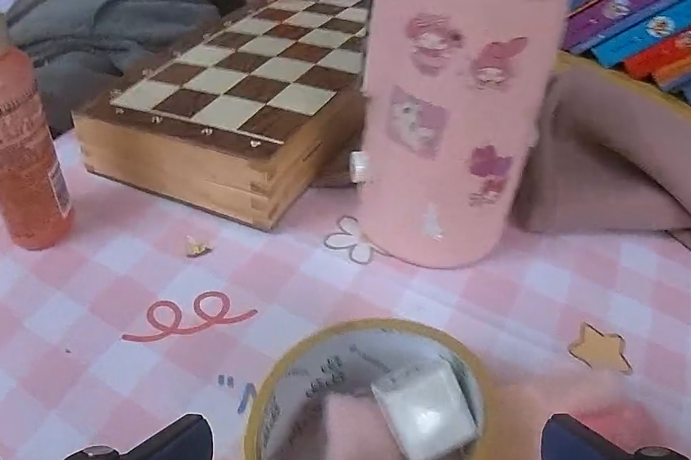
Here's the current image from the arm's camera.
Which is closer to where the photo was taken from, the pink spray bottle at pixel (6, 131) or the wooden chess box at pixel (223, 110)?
The pink spray bottle is nearer the lens.
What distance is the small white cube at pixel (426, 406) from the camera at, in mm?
It's about 181mm away.
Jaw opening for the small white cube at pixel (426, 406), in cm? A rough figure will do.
3cm or so.
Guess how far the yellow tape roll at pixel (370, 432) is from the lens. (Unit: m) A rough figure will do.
The camera is 0.20m from the yellow tape roll at pixel (370, 432).
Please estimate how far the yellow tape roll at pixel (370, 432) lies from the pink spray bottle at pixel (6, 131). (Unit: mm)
It's about 218mm.
